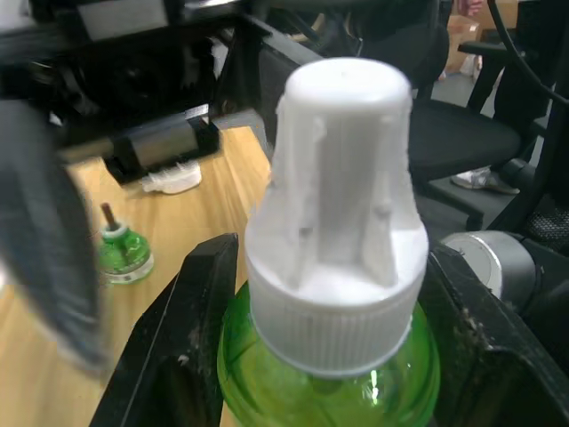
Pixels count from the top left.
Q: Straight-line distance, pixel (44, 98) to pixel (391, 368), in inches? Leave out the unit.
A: 4.4
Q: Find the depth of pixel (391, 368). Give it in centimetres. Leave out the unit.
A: 6.1
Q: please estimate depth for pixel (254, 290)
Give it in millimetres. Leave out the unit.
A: 60
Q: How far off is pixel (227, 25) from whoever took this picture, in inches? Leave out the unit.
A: 4.3
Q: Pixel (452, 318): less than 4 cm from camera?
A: No
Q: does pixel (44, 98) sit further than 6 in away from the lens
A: No
